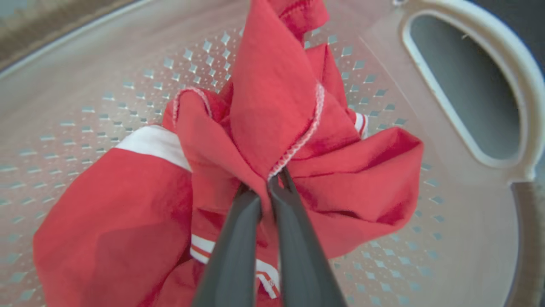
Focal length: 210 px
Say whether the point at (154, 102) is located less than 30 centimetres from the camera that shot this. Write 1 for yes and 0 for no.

1

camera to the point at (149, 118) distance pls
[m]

Depth: 0.157 metres.

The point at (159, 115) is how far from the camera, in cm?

Looks like 16.1 centimetres.

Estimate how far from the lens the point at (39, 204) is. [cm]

That's 13.6 centimetres.

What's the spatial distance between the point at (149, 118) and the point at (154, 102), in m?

roughly 0.016 metres

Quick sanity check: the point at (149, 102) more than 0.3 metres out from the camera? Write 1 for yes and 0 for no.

0

